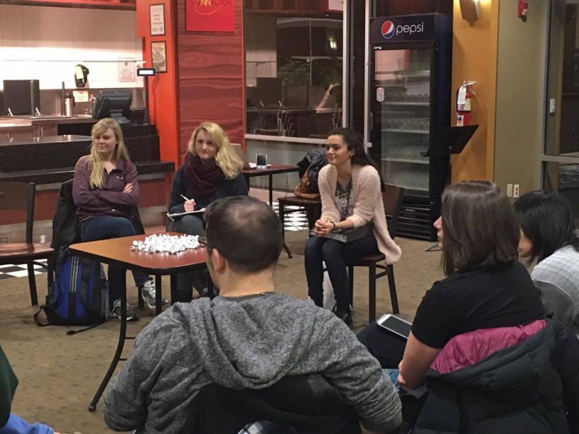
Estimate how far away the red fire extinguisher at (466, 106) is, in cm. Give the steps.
Edge pixels: (467, 81), (460, 126)
True span ~ 39.7 cm
Span in pixels = sqrt((467 - 460)**2 + (126 - 81)**2) = 46 px
Focal length ~ 850 px
Depth = focal length * true span / span in pixels = 850 * 39.7 / 46 = 733.6 cm
